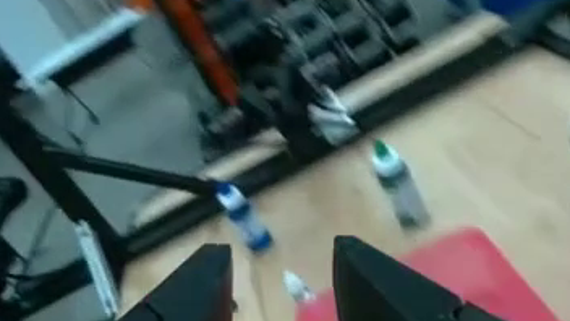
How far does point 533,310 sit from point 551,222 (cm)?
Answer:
About 15.6 cm.
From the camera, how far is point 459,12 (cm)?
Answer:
About 276.5 cm.
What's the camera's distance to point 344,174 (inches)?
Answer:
About 29.9 in.
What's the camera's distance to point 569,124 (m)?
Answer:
About 0.624 m.
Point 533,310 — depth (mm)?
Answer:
About 395 mm.
